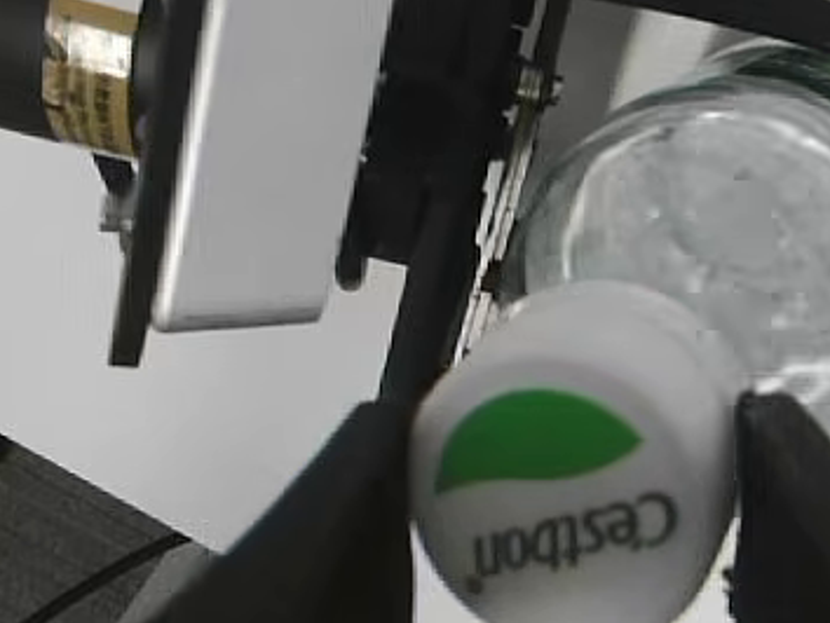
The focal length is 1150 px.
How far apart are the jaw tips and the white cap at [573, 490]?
The white cap at [573, 490] is located 0.6 in from the end effector's fingertips.

